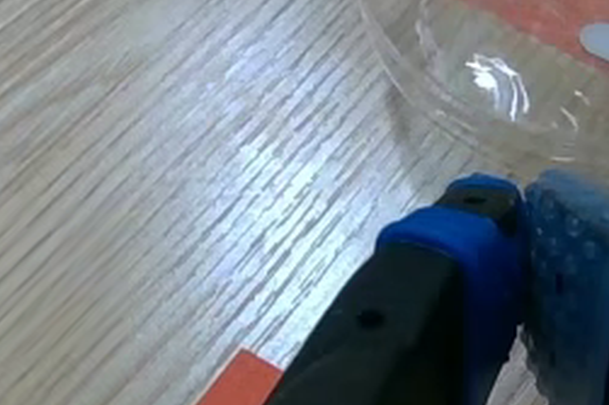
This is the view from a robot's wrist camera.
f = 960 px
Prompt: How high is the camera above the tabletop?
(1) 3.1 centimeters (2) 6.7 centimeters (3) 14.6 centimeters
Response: 3

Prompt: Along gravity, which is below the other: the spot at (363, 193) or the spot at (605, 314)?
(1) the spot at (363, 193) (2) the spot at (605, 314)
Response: 1

